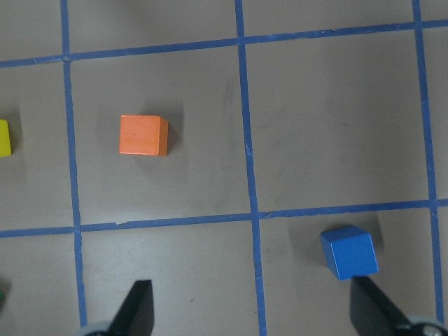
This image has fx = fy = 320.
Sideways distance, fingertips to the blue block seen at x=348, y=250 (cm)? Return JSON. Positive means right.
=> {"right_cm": 13.5}
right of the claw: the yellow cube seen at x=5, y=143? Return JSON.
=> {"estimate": false}
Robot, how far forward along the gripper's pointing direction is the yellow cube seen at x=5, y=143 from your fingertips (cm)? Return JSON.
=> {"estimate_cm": 28.6}
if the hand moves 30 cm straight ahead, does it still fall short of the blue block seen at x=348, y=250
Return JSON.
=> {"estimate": false}
